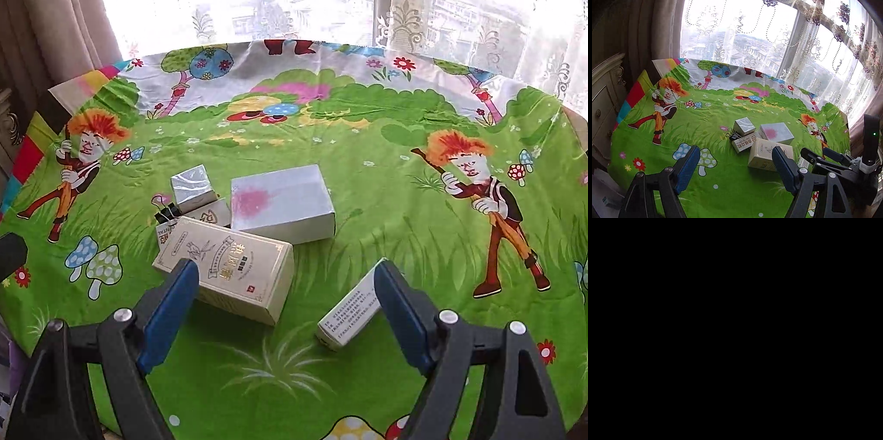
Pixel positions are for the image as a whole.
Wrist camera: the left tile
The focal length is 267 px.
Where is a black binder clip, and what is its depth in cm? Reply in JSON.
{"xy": [166, 215], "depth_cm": 25.5}
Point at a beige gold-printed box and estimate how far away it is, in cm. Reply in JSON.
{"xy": [225, 269], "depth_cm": 17.4}
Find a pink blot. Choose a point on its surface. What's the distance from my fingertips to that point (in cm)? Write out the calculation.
Where the fingertips would meet: pixel (289, 262), depth ≈ 12.9 cm
Pink blot: pixel (251, 203), depth ≈ 23.5 cm
Forward = object depth - fingertip depth = 23.5 - 12.9 = 10.6 cm
Right of the fingertips ≈ -3.3 cm
Down from the fingertips ≈ -2.4 cm
Total distance = √(forward² + right² + down²) = √(10.6² + (-3.3)² + (-2.4)²) = 11.4 cm
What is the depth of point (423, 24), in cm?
40.2
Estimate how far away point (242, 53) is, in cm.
50.1
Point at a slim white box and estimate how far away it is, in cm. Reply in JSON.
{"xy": [350, 316], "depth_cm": 16.1}
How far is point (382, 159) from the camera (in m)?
0.314
